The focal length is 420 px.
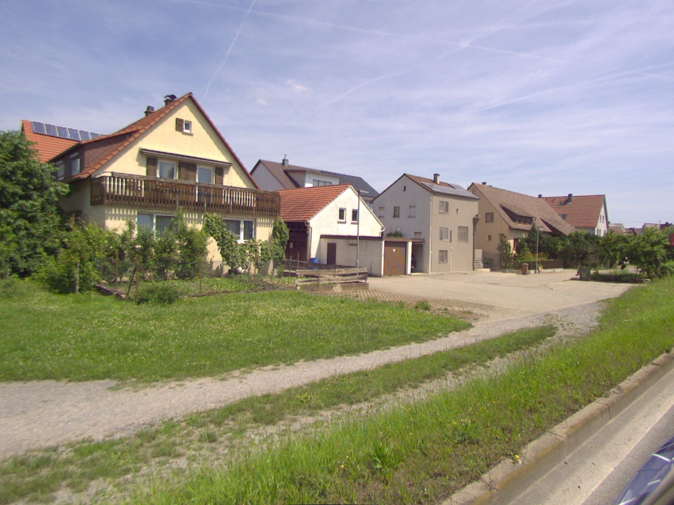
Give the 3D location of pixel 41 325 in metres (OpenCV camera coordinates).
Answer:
(-5.81, 1.38, 8.14)

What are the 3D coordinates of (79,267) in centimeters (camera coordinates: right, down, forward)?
(-818, 47, 1313)

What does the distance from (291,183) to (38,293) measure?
110 feet

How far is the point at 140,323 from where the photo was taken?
8.59 metres

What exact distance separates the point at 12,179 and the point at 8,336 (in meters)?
14.2

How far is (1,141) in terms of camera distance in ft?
56.3

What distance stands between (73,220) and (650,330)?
21466 millimetres

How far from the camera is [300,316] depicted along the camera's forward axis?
961 cm

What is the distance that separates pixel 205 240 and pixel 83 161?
24.1ft

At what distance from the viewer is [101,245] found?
53.6ft

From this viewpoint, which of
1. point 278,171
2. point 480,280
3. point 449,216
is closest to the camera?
point 480,280

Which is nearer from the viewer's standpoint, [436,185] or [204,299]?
[204,299]

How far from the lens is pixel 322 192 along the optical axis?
33696 millimetres

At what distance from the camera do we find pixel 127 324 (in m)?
8.50

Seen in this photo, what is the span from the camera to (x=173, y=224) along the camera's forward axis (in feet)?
65.5

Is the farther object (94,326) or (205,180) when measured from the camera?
(205,180)

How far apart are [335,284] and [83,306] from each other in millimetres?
9198

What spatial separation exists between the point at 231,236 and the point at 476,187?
43.8 metres

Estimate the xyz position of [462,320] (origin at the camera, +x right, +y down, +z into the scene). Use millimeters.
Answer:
(3145, 1645, 10552)

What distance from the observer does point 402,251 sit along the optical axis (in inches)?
1125

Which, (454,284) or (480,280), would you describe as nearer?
(454,284)

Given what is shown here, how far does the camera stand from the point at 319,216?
30970mm

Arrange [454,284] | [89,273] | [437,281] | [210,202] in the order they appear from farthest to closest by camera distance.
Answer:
[437,281] → [454,284] → [210,202] → [89,273]
